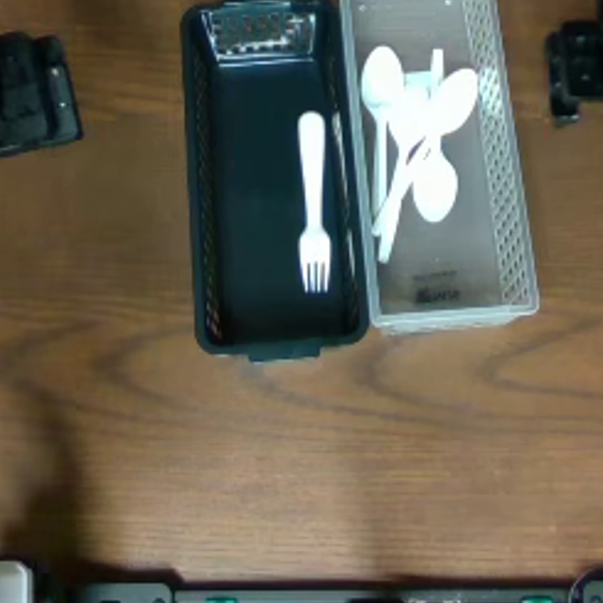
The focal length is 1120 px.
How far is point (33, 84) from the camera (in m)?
0.65
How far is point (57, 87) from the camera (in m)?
0.67
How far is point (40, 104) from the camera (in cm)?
65.1
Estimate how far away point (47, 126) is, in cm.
65.0
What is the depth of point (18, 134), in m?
0.65
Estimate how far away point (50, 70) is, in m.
0.67
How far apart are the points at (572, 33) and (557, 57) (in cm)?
2.3
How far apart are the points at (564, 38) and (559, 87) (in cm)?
3.6
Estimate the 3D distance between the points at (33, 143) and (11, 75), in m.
0.04
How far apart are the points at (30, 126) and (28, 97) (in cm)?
1.7
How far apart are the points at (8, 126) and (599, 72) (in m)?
0.41
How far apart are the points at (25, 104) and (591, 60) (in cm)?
40.1
